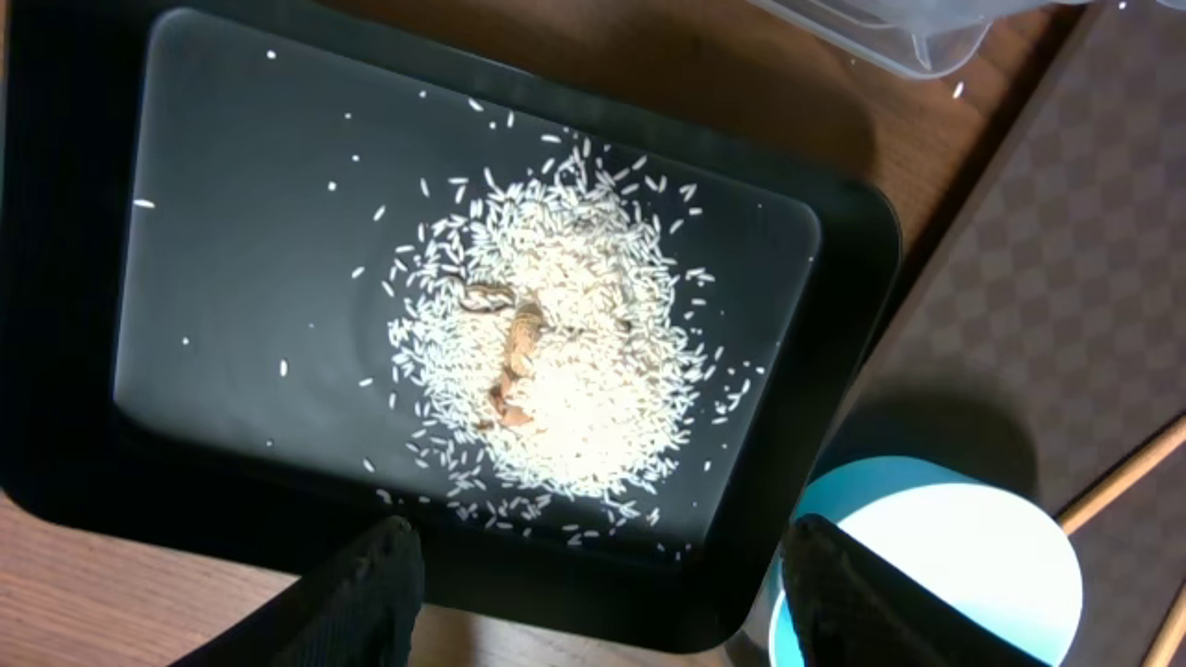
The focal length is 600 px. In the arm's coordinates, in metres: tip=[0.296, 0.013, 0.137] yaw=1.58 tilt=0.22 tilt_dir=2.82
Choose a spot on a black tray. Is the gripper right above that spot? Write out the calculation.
Black tray: at (212, 497)
Where the gripper would land: (568, 335)
Error right in the image ≈ -0.141 m
Error up in the image ≈ -0.065 m
Image right, in the arm's axes = (cos(yaw), sin(yaw)) = (cos(1.58), sin(1.58)) = (-0.009, 1.000)
Image up, in the arm's axes = (-sin(yaw), cos(yaw)) = (-1.000, -0.009)
Move = error right × image right + error up × image up = -0.141 × (-0.009, 1.000) + (-0.065) × (-1.000, -0.009) = (0.066, -0.140) m
Target = tip + move = (0.296, 0.013) + (0.066, -0.140) = (0.362, -0.127) m
Length of the move = √(0.066² + (-0.140)²) = 0.155 m
Lined up (within 0.02 m)? 0.155 ≥ 0.02, so no
